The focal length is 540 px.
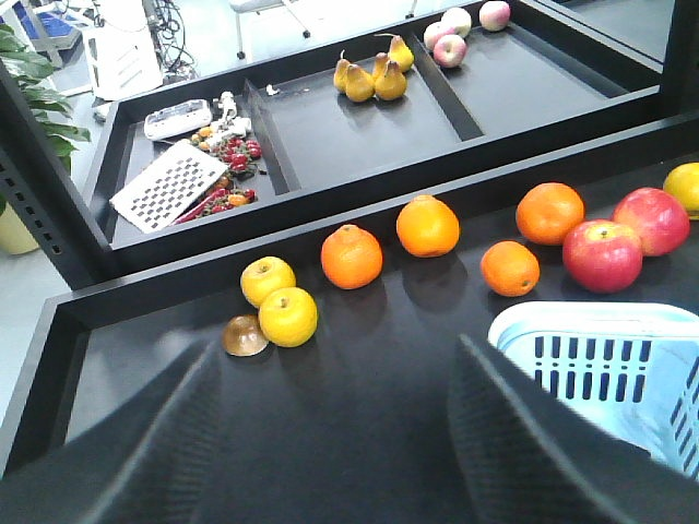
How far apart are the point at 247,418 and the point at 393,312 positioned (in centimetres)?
24.3

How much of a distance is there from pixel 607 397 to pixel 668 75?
23.55 inches

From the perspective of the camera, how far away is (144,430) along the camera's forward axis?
3.12 inches

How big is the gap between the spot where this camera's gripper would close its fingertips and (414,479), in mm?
519

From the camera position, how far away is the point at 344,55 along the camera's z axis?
147.7 centimetres

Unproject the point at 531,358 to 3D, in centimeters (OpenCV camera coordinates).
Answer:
(20.1, 12.4, 56.3)

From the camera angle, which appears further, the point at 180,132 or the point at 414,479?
the point at 180,132

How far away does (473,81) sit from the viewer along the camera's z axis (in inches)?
50.17

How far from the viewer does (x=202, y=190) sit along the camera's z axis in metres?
1.068

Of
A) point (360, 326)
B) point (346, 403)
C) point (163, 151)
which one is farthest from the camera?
point (163, 151)

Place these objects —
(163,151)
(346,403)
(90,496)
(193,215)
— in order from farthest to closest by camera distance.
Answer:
(163,151)
(193,215)
(346,403)
(90,496)

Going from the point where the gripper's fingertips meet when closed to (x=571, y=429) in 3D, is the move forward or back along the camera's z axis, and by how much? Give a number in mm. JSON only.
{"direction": "back", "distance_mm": 41}

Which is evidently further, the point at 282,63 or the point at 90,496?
the point at 282,63

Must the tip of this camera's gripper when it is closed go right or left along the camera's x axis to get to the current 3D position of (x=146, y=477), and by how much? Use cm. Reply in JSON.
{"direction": "left", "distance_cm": 2.5}

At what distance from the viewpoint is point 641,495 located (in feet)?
0.204

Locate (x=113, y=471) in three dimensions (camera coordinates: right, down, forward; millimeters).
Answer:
(-28, 29, 69)

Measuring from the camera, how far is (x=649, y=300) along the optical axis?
69.3cm

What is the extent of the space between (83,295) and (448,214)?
565 mm

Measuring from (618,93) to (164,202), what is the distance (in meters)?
0.937

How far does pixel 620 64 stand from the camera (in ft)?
3.630

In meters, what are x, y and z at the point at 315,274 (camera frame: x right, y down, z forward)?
(-0.035, 0.058, 0.862)

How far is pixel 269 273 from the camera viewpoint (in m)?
0.786

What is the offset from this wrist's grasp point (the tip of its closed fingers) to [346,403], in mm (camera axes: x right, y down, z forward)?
(12, 173, 546)

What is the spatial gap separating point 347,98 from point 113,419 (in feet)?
4.305

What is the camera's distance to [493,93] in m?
1.212

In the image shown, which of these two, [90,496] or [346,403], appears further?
[346,403]

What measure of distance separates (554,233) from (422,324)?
0.744 ft
